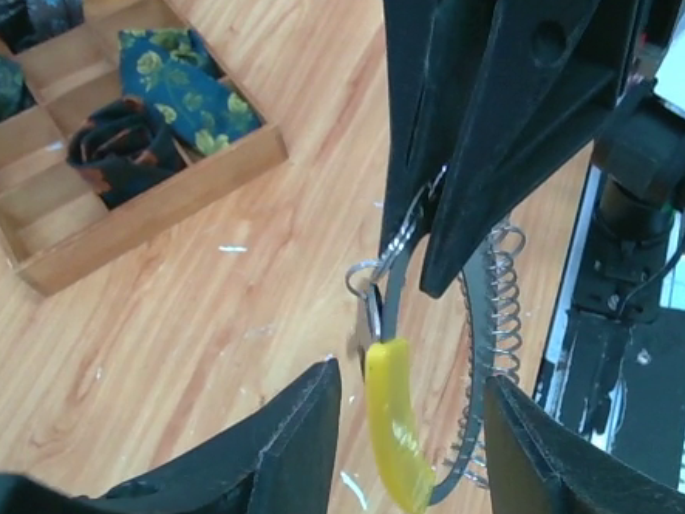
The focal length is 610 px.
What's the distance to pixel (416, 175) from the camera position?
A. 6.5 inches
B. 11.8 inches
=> A. 6.5 inches
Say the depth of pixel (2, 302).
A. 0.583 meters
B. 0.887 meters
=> A. 0.583 meters
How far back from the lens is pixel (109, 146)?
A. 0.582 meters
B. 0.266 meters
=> A. 0.582 meters
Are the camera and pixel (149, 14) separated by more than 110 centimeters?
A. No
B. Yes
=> A. No
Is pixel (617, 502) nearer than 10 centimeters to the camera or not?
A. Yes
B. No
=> A. Yes
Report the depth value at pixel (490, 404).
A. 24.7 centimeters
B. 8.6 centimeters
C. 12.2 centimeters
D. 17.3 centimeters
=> C. 12.2 centimeters
